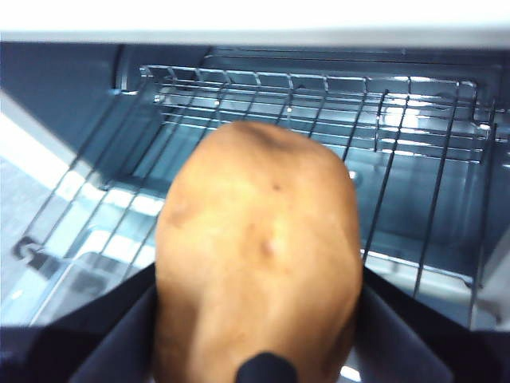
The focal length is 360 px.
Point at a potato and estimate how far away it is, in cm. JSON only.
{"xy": [259, 264], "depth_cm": 8.1}
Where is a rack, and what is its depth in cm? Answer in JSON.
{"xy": [319, 104], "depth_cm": 27.7}
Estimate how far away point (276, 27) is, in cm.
7.1
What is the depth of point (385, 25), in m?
0.063
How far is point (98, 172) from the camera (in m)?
0.275
